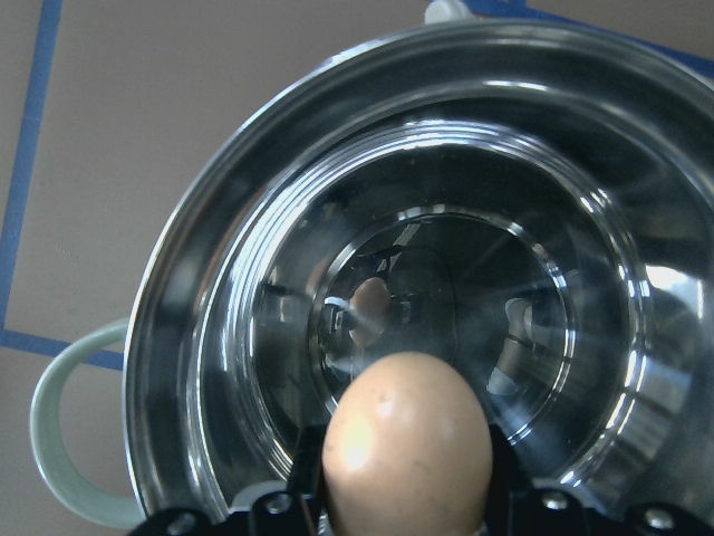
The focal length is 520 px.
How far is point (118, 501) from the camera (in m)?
0.181
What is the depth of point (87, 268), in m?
0.286
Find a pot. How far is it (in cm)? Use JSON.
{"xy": [514, 172], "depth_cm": 23.1}
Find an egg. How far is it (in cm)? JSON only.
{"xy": [407, 457], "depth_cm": 12.5}
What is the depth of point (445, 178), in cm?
23.4
